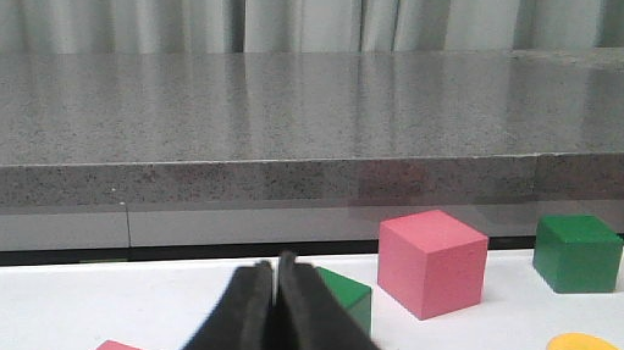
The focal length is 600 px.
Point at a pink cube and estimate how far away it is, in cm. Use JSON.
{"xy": [431, 253], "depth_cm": 44.5}
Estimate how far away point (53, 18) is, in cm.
110.2
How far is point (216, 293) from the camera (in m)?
0.501
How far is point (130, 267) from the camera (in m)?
0.540
